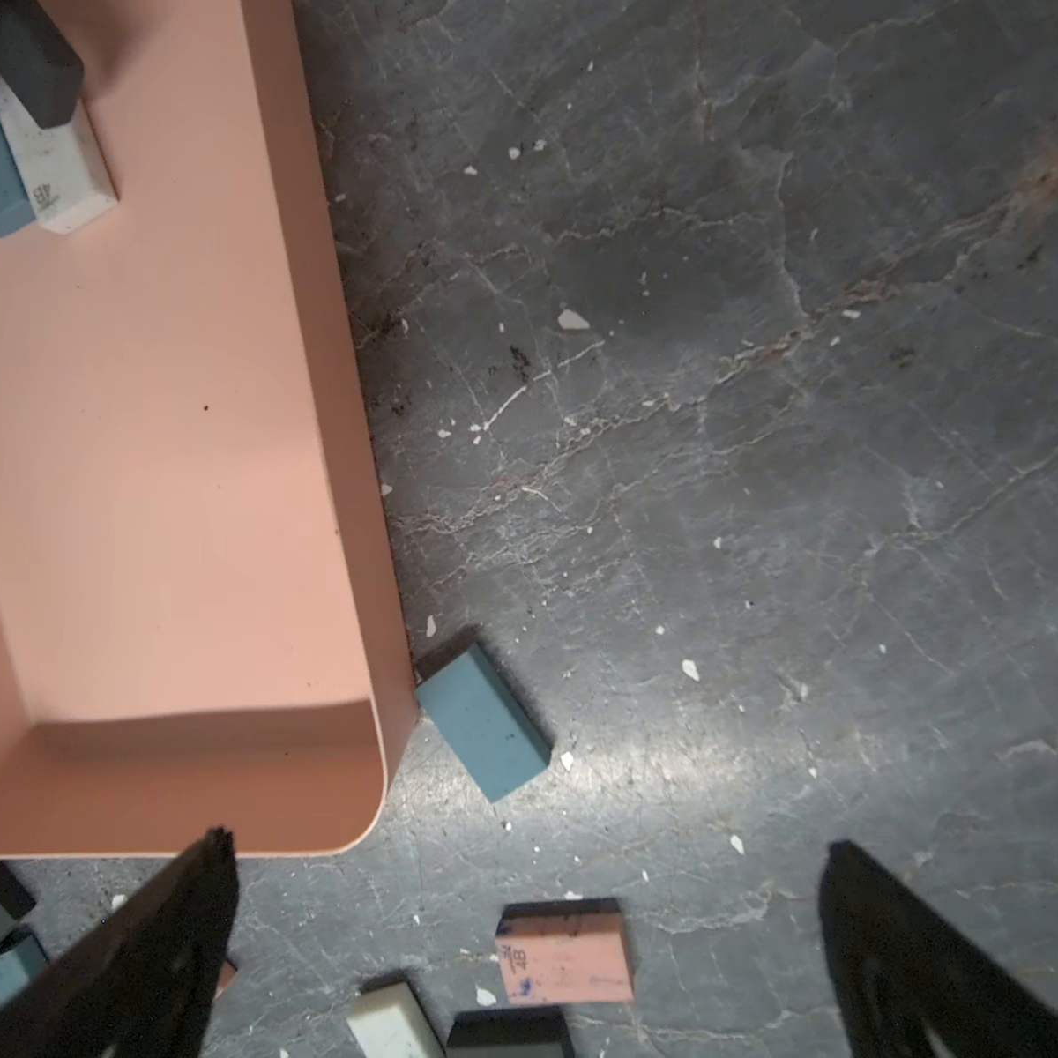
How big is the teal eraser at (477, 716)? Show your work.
Real size ≈ 4.4 cm
Opposite edges: (444, 668), (524, 782)
Apparent size = √((524 − 444)² + (782 − 668)²) = 139 px
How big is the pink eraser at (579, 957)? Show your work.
Real size ≈ 4.5 cm
Opposite edges: (499, 961), (627, 956)
Apparent size = √((627 − 499)² + (961 − 956)²) = 128 px
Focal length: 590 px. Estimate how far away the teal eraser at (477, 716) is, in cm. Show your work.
Depth = focal length × real size ÷ apparent size = 590 × 4.4 ÷ 139 = 18.7 cm
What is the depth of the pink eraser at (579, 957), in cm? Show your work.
Depth = focal length × real size ÷ apparent size = 590 × 4.5 ÷ 128 = 20.7 cm
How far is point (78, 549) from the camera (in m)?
0.223
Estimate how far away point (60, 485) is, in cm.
22.0
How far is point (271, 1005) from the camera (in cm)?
24.5
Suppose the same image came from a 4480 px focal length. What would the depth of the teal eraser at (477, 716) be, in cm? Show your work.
Depth = focal length × real size ÷ apparent size = 4480 × 4.4 ÷ 139 = 141.8 cm
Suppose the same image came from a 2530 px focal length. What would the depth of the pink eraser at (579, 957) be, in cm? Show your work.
Depth = focal length × real size ÷ apparent size = 2530 × 4.5 ÷ 128 = 88.9 cm
